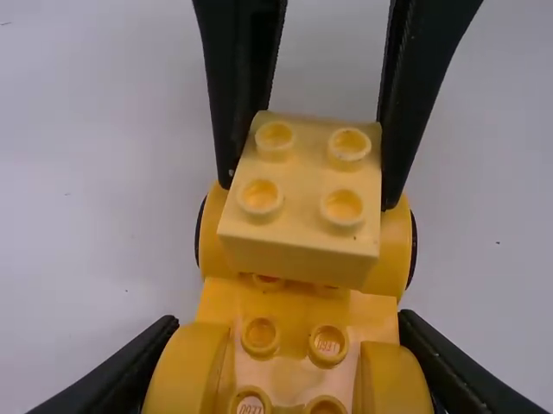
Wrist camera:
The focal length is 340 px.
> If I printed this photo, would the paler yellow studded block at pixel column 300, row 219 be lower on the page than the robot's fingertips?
No.
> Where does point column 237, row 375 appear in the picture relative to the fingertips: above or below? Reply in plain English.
In the picture, point column 237, row 375 is below the fingertips.
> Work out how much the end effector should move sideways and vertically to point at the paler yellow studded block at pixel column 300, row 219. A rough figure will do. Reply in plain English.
0 cm to the right and 4 cm up should do it.
